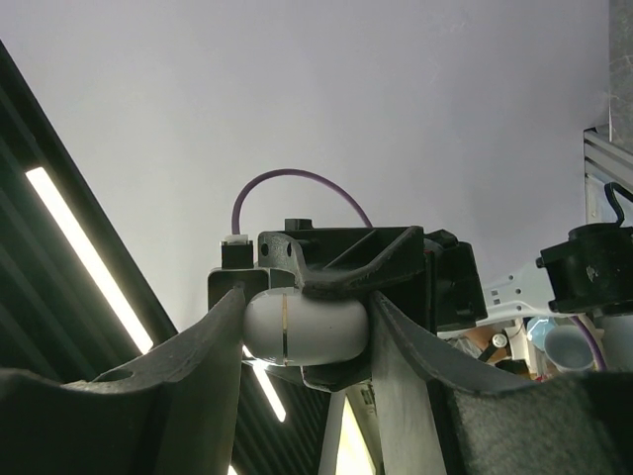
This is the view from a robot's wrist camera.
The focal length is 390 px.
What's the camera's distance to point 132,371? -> 7.0 centimeters
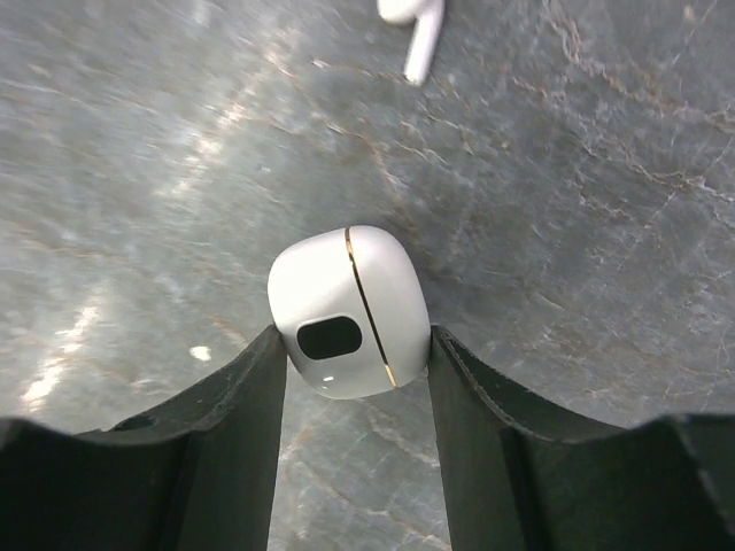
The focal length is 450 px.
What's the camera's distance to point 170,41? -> 14.1 centimeters
